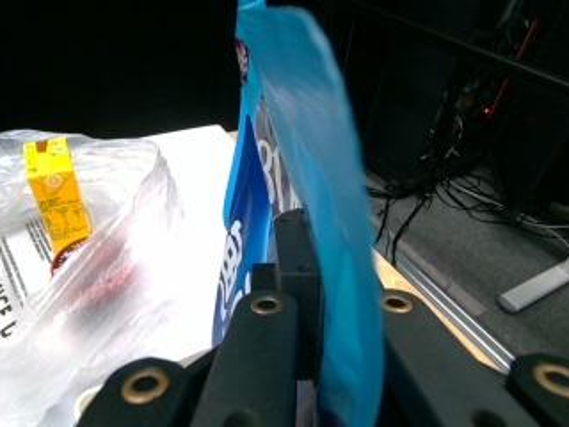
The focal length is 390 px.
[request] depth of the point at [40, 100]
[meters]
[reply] about 1.189 m
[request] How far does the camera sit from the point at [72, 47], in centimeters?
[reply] about 114.8 cm
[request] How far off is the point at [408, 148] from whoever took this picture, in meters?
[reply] about 1.633 m
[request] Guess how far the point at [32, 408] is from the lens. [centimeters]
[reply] about 23.7 cm
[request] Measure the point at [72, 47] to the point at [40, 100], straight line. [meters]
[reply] about 0.199 m
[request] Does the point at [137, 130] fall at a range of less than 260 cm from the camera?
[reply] yep
